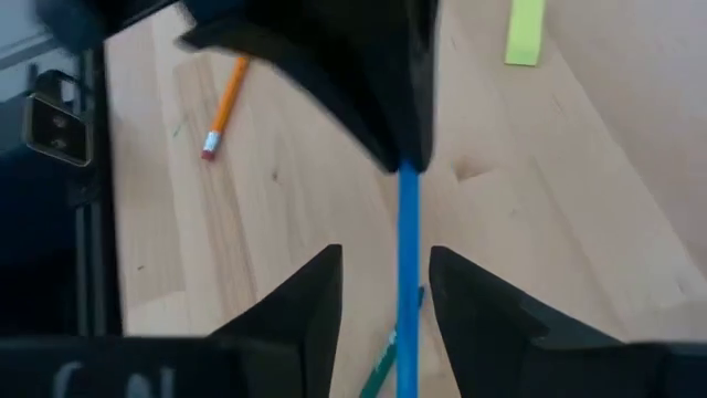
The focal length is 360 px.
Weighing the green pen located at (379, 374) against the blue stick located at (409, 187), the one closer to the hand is the blue stick.
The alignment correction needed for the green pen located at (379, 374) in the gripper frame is 0.4 cm right and 10.5 cm down.
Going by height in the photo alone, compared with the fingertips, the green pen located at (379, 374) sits lower.
